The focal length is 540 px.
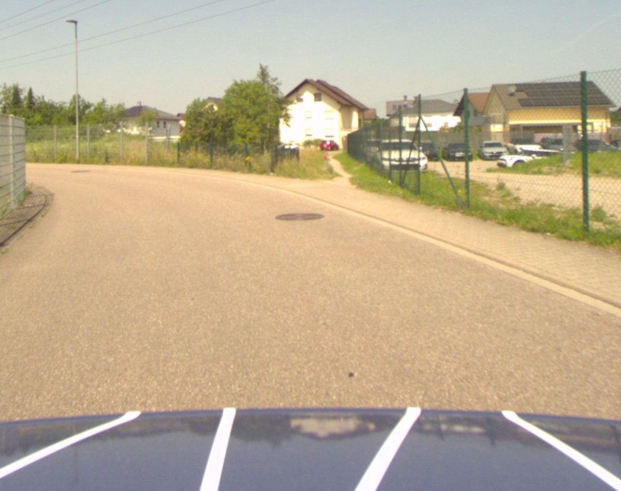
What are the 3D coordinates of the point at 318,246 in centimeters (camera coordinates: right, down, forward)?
(6, 0, 821)

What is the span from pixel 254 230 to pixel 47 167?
2047cm

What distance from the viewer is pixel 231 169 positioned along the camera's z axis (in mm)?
20709

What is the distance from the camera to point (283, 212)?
11.6 m

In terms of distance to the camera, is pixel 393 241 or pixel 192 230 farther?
pixel 192 230

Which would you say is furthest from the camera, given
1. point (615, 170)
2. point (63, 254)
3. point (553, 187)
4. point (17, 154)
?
point (615, 170)

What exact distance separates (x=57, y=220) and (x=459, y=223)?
786cm

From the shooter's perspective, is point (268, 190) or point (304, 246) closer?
point (304, 246)

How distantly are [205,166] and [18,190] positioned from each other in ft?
35.1

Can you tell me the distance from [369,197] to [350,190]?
72.8 inches

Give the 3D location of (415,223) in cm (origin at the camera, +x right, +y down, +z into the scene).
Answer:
(171, -41, 979)

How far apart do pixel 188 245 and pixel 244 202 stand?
5156 mm

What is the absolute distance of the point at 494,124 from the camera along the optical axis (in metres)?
62.4

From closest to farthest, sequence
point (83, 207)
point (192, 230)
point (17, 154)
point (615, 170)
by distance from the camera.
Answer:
1. point (192, 230)
2. point (17, 154)
3. point (83, 207)
4. point (615, 170)

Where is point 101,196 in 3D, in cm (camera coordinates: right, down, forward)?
(-603, -133, 1492)

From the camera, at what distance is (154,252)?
307 inches

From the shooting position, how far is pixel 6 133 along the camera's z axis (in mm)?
10352

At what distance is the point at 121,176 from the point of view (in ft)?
68.3

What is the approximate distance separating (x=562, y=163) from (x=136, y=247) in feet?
80.0

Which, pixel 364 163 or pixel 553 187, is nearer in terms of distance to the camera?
pixel 553 187

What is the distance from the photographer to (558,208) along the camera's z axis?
48.0 feet

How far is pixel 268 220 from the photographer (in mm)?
10636

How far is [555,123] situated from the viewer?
56629mm
